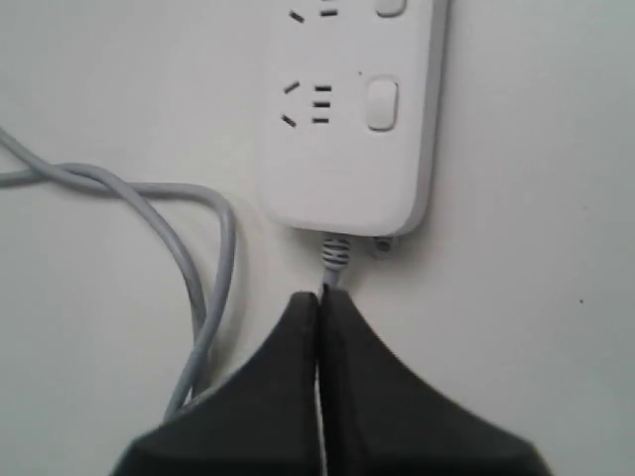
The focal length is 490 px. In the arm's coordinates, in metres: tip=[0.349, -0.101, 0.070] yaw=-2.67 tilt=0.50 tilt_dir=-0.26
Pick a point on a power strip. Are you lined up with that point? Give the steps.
Power strip: at (346, 148)
Going straight down, the gripper lands at: (403, 284)
Offset right in the image ≈ -0.017 m
Offset up in the image ≈ 0.056 m
Image right, in the arm's axes = (cos(yaw), sin(yaw)) = (cos(-2.67), sin(-2.67)) = (-0.891, -0.454)
Image up, in the arm's axes = (-sin(yaw), cos(yaw)) = (0.454, -0.891)
Move = offset right * image right + offset up * image up = -0.017 * (-0.891, -0.454) + 0.056 * (0.454, -0.891) = (0.041, -0.042) m
Target = tip + move = (0.349, -0.101) + (0.041, -0.042) = (0.390, -0.143) m
Length of the move = sqrt(0.041^2 + (-0.042)^2) = 0.059 m
Lined up (within 0.02 m)? 0.059 >= 0.02, so no
